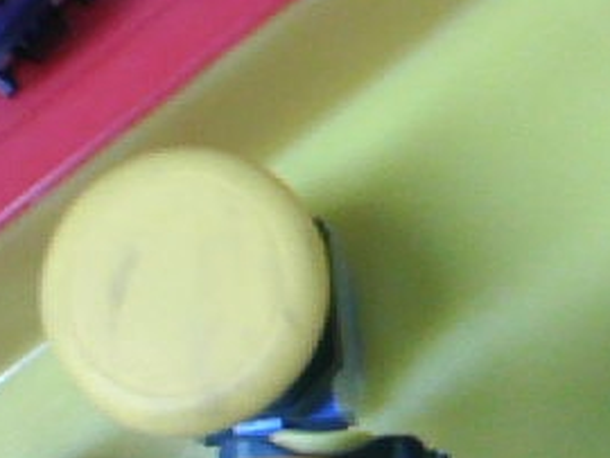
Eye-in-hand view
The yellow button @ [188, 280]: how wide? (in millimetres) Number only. 37
